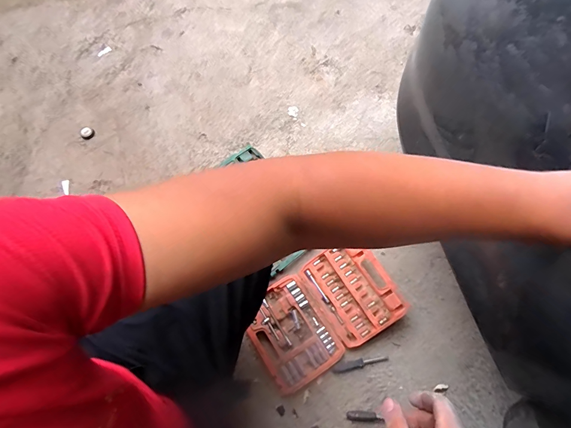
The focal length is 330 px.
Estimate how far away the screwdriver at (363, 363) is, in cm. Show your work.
Opposite edges: (331, 369), (388, 358)
Actual span parallel to the image plane ≈ 15.0 cm
Apparent span = √((388 − 331)² + (369 − 358)²) = 58 px
Depth = focal length × actual span / apparent span = 330 × 15.0 / 58 = 85.3 cm
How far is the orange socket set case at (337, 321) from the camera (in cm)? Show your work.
Opposite edges: (259, 355), (383, 268)
Actual span parallel to the image plane ≈ 39.8 cm
Apparent span = √((383 − 259)² + (355 − 268)²) = 151 px
Depth = focal length × actual span / apparent span = 330 × 39.8 / 151 = 87.0 cm
